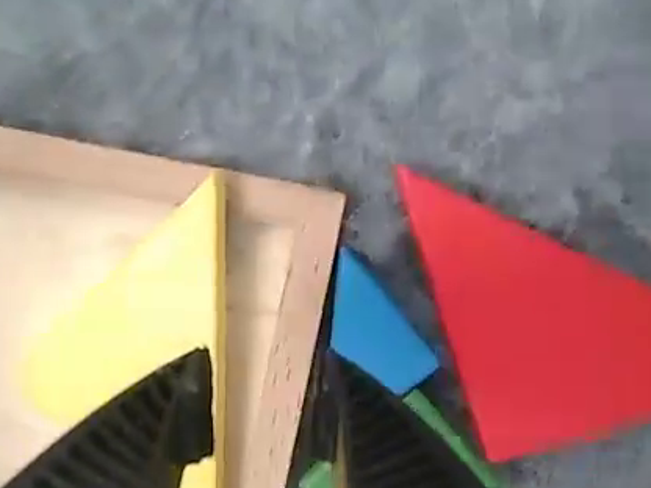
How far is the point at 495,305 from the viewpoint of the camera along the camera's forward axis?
0.503 feet

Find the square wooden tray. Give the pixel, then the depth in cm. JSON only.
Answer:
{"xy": [74, 157], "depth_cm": 15.7}

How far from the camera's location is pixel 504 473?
16.7 cm

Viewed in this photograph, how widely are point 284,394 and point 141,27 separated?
0.297ft

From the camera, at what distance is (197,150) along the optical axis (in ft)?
0.53

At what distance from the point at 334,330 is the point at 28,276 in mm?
74

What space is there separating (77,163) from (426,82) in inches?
3.16

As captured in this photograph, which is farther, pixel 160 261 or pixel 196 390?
pixel 160 261

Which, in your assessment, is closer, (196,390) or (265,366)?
(196,390)

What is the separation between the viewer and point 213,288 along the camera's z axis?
15.6 centimetres

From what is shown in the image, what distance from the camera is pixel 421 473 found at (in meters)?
0.10

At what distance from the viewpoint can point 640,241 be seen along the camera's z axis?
16.0 centimetres

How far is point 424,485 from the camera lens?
95mm

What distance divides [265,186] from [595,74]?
7.5 centimetres

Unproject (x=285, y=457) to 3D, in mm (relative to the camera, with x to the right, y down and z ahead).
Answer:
(-9, 50, 165)

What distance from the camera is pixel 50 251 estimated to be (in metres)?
0.16

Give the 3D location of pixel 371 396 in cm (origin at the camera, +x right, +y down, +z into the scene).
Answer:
(0.7, 2.5, 11.5)

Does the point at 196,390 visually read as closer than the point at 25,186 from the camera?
Yes
